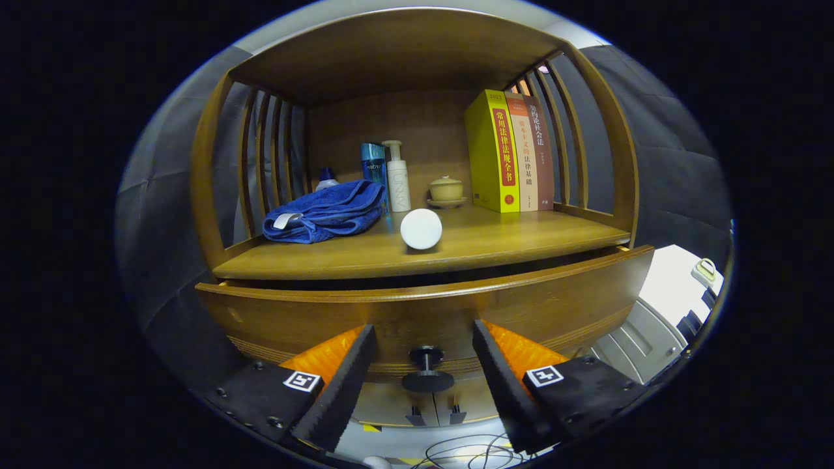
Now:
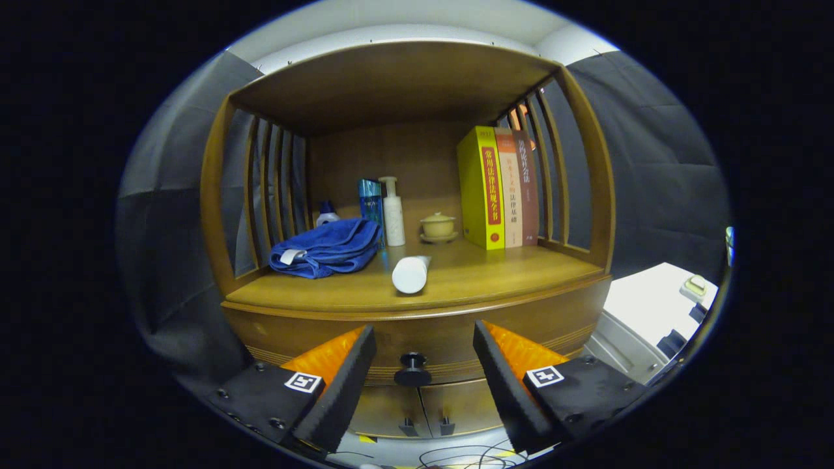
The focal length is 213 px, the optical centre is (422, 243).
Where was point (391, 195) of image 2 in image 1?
[395, 159]
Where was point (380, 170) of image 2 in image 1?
[384, 136]
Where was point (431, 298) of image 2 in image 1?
[446, 254]
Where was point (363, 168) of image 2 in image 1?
[366, 136]
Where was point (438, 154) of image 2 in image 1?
[444, 119]
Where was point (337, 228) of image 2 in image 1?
[337, 189]
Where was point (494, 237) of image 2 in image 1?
[508, 199]
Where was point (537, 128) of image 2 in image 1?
[549, 96]
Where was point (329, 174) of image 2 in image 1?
[329, 142]
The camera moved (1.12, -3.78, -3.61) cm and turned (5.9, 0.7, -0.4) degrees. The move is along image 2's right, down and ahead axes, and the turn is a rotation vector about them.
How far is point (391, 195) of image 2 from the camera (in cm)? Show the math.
In image 1: (395, 159)
Lens distortion: too large to triangulate
Depth by eye ≈ 52.3 cm
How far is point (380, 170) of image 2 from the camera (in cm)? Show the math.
In image 1: (384, 136)
Lens distortion: too large to triangulate
Depth by eye ≈ 54.1 cm
